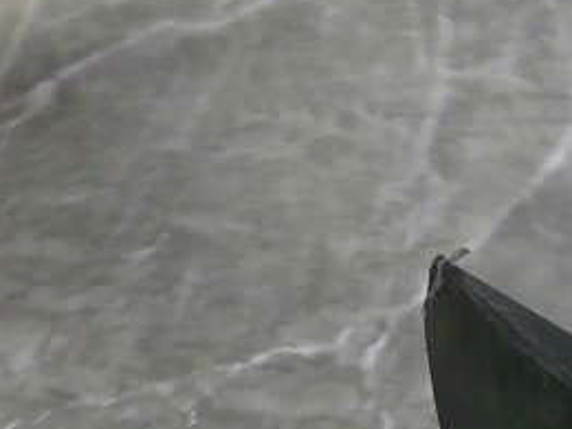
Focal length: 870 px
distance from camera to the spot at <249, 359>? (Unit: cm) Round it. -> 42 centimetres
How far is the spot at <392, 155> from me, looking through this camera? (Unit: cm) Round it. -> 44 centimetres
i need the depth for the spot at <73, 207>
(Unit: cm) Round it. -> 44 centimetres
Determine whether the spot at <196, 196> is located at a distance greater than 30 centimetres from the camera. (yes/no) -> yes
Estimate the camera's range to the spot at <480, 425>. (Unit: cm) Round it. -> 12 centimetres
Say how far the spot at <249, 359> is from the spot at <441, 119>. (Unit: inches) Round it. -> 6 inches
